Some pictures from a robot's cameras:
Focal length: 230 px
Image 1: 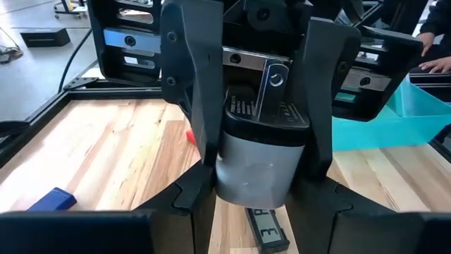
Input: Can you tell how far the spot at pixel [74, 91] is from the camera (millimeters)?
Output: Somewhere near 526mm.
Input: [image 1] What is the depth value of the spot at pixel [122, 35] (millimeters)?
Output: It's 129mm away.
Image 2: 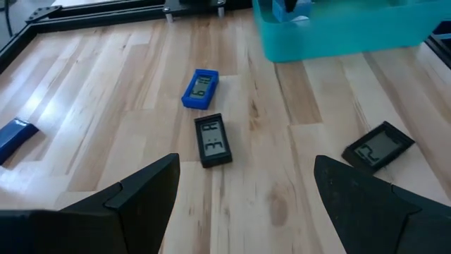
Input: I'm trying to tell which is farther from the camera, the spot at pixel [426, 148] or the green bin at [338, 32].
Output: The green bin at [338, 32] lies farther out.
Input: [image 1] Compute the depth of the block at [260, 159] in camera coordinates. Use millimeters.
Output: Somewhere near 76mm.
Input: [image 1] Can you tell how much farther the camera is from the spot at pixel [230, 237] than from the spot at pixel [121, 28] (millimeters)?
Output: The gap is 140mm.
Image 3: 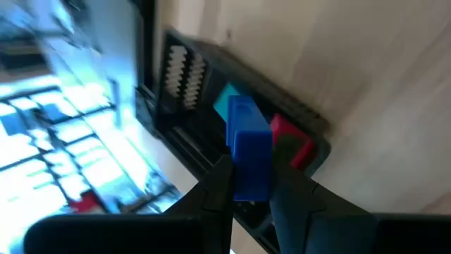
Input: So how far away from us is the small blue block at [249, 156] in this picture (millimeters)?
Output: Depth: 94mm.
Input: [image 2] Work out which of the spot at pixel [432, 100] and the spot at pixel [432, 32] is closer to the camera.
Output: Looks like the spot at pixel [432, 100].
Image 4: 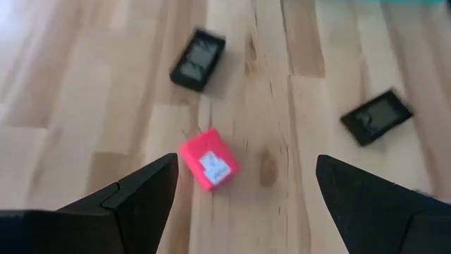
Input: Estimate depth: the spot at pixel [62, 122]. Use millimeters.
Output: Maybe 200mm.
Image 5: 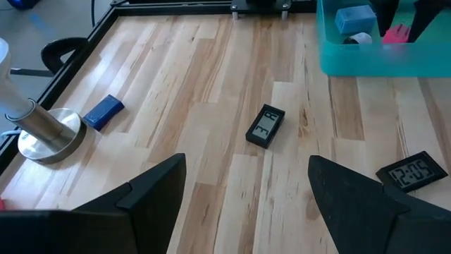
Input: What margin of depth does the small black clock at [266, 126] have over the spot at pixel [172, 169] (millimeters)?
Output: The gap is 240mm.
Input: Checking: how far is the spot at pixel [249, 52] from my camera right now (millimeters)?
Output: 438mm from the camera.
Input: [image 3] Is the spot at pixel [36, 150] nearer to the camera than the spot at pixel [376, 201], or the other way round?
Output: the spot at pixel [376, 201]
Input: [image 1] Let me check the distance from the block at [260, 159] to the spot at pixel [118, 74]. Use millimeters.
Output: roughly 117mm
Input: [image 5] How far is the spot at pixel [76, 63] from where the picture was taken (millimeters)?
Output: That's 471mm.
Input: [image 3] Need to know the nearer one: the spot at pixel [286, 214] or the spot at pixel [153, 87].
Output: The nearer one is the spot at pixel [286, 214].
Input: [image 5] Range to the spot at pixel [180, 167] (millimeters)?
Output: Maybe 96mm.
